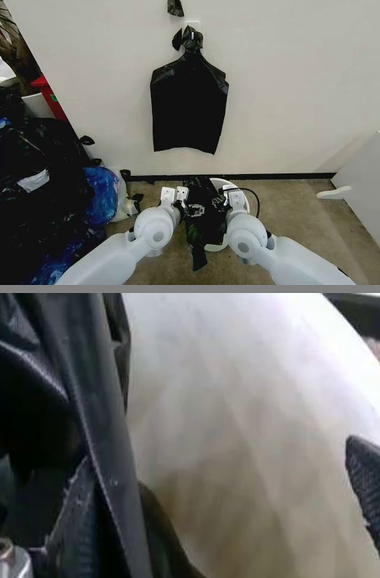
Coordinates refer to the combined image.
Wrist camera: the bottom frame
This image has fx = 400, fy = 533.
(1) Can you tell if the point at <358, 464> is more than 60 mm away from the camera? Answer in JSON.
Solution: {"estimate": true}
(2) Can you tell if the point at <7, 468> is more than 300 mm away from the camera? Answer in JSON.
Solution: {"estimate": false}
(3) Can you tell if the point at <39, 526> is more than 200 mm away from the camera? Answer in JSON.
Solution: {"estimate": false}
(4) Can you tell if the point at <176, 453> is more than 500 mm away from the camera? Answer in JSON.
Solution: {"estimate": false}
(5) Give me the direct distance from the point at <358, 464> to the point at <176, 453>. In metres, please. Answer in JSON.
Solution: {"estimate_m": 0.161}
